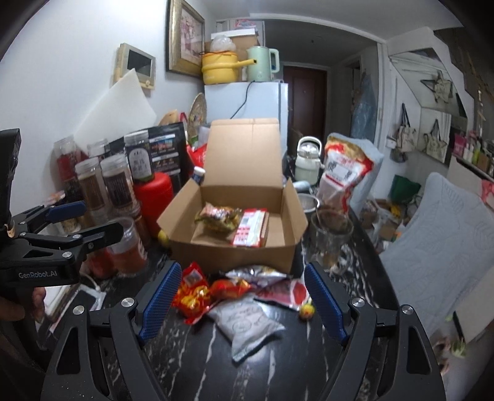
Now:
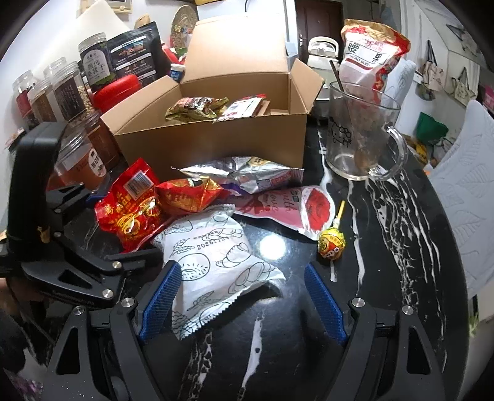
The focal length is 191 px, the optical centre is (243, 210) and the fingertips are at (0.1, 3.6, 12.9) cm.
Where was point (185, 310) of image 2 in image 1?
[240, 346]
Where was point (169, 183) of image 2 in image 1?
[221, 282]
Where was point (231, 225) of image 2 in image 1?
[255, 305]
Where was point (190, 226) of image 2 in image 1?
[233, 305]
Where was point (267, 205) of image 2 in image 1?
[271, 292]
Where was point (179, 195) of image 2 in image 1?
[227, 290]
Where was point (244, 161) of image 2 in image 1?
[259, 268]
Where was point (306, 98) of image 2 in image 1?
[296, 229]
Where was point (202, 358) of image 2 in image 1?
[244, 372]
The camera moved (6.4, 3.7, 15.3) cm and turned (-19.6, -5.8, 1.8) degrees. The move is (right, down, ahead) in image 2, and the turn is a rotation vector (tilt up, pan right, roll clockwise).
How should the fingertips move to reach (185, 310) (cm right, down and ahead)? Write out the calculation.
Same point in image 1: (240, 346)
Lens distortion: too large to triangulate
Depth: about 11.5 cm
Right of the camera: about -4.0 cm
Down from the camera: about 7.0 cm
From the fingertips = (right, down, depth) - fingertips = (-4.0, 7.0, 11.5) - (0.1, 3.6, 12.9) = (-4.1, 3.4, -1.4) cm
Between the fingers? no
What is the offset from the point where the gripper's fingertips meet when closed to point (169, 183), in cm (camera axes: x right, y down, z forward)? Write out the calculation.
Same point in image 1: (221, 282)
Lens distortion: small
Corrected for the turn = (221, 282) rotated by (19.6, 5.8, -1.8) degrees = (243, 214)
Shift in x = 243 - 169 = 74 px
Pixels from centre = 243 - 243 = 0 px
Depth = (focal length * move right - pixels from centre * move ahead) / shift = (191 * 6.4 - 0 * 15.3) / 74 = (1222.4 - 0) / 74 = 1222.4 / 74 = 16.5 cm
Right of the camera: about -6.7 cm
Down from the camera: about -2.5 cm
From the fingertips = (right, down, depth) - fingertips = (-6.7, -2.5, 16.5) - (0.1, 3.6, 12.9) = (-6.8, -6.1, 3.6) cm
Between the fingers? no
